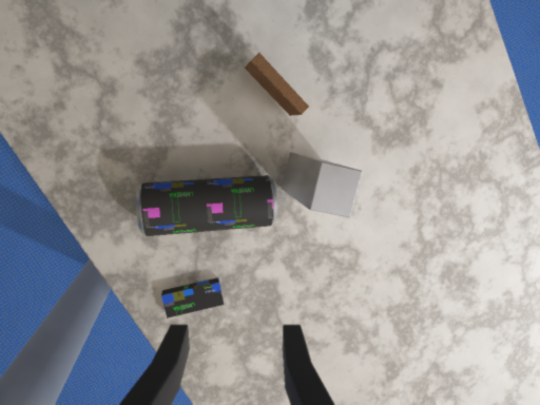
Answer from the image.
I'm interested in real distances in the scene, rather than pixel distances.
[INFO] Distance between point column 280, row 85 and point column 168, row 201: 15.1 centimeters
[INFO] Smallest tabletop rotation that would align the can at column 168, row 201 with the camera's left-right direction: 2 degrees
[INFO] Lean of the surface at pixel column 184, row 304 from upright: 90 degrees
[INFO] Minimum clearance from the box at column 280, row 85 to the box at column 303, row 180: 3.9 centimeters
